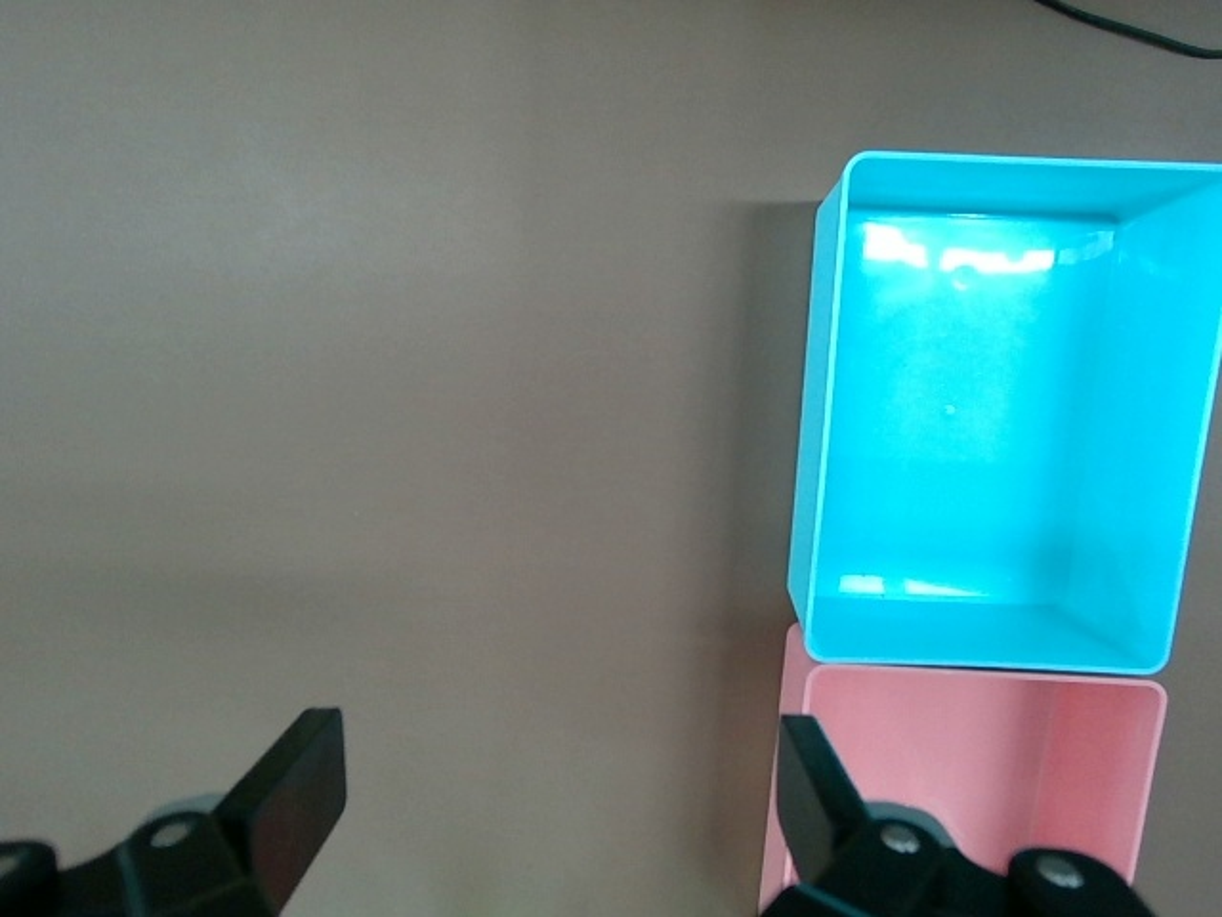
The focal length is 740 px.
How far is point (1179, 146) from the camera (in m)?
0.528
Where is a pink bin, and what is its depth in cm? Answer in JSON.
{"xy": [1020, 759], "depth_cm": 60.0}
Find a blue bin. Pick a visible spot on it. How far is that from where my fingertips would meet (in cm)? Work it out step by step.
Where the fingertips would meet: at (567, 730), depth ≈ 16.4 cm
Blue bin: at (1007, 392), depth ≈ 55.7 cm
Ahead = object depth − fingertip depth = 55.7 − 16.4 = 39.3 cm
Right of the fingertips ≈ 30.8 cm
Down from the fingertips ≈ -11.2 cm
Total distance = √(ahead² + right² + down²) = √(39.3² + 30.8² + (-11.2)²) = 51.2 cm
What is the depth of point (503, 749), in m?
0.609
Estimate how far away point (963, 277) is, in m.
0.545
